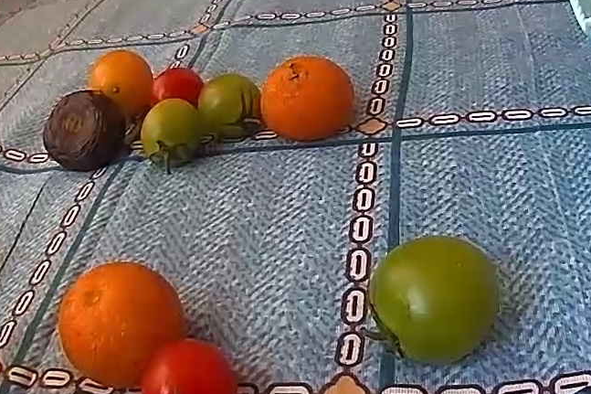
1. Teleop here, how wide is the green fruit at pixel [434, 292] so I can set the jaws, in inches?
1.3
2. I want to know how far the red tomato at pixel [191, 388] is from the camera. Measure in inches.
5.4
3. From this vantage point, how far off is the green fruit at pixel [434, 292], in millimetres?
140
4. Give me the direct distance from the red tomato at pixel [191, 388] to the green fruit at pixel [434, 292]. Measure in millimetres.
66
